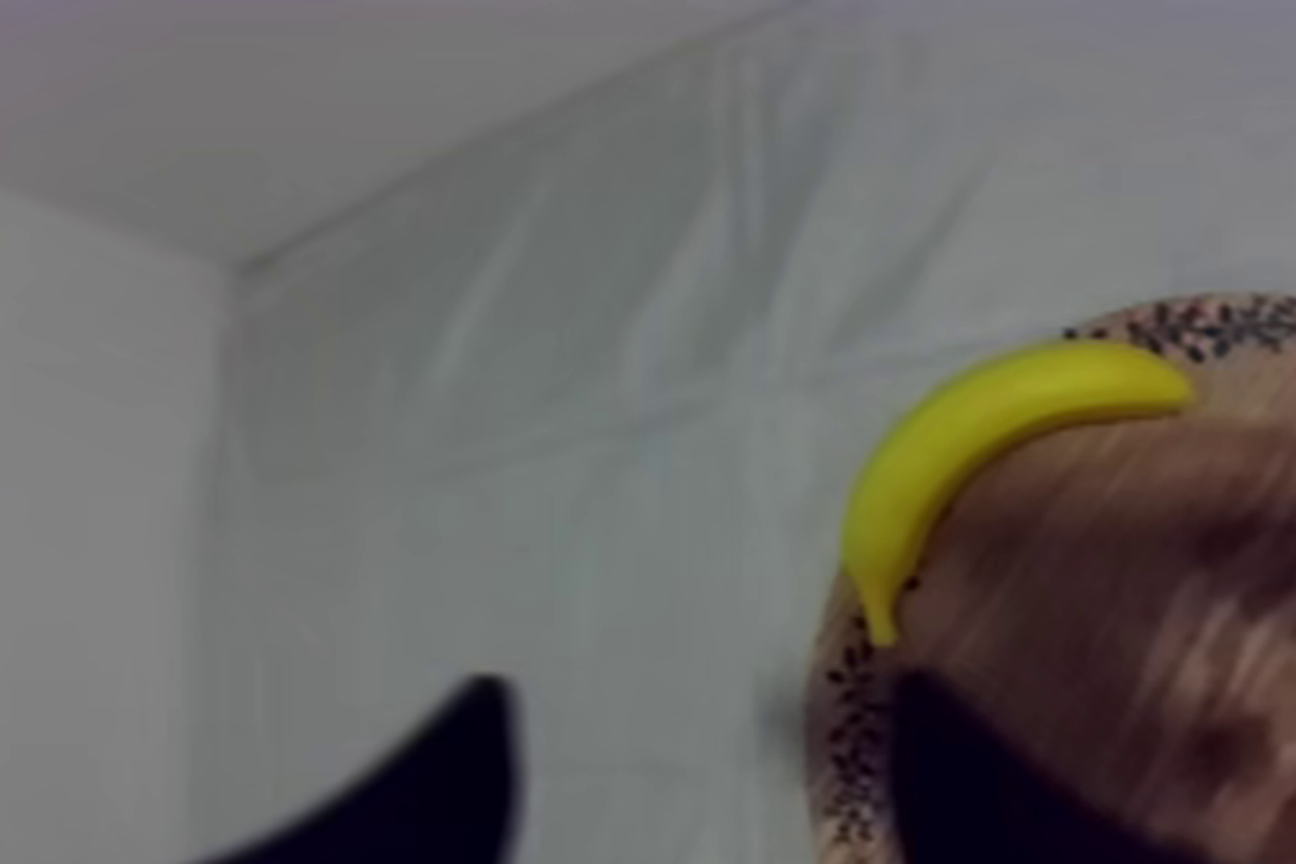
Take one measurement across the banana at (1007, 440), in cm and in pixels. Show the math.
Actual span: about 13.2 cm
Edge pixels: (844, 572), (1124, 346)
Span in the image = sqrt((1124 - 844)^2 + (572 - 346)^2) = 360 px
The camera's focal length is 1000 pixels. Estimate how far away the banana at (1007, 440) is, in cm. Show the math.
Depth = focal length * actual span / span in the image = 1000 * 13.2 / 360 = 36.7 cm
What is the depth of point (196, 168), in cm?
56.6
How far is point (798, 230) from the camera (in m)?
0.448
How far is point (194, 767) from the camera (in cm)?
62.2
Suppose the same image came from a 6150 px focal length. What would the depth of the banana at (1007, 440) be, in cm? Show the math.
Depth = focal length * actual span / span in the image = 6150 * 13.2 / 360 = 225.5 cm
